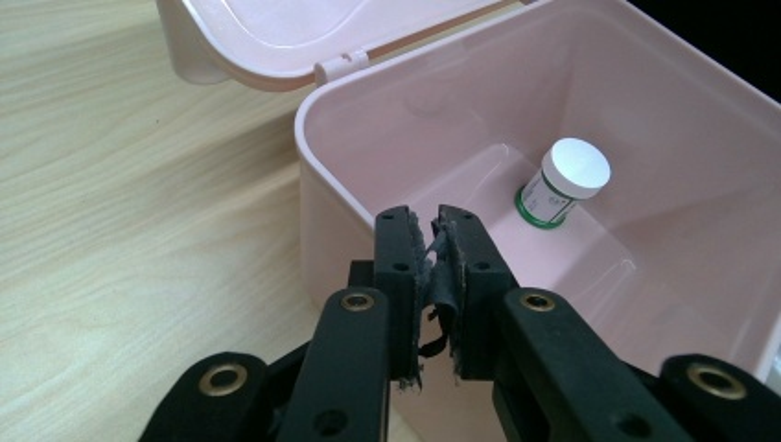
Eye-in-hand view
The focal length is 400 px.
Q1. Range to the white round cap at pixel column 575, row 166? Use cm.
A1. Around 24.8 cm.

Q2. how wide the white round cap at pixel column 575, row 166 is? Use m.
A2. Around 0.038 m, I'd say.

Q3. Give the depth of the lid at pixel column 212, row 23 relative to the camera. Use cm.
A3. I'd say 16.8 cm.

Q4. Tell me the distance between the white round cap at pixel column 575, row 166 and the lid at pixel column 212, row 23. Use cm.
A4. My estimate is 21.2 cm.

